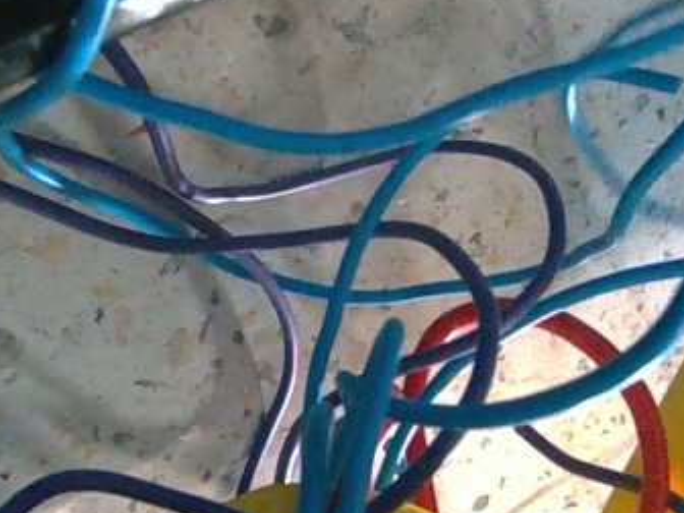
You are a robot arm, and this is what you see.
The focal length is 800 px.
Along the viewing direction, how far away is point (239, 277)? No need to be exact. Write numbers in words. one hundred one millimetres
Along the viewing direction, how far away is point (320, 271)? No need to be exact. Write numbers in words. one hundred seven millimetres
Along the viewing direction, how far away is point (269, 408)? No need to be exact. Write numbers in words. one hundred ten millimetres
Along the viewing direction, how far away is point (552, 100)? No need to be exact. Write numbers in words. one hundred twenty-one millimetres
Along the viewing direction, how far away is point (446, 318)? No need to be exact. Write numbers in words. one hundred twelve millimetres
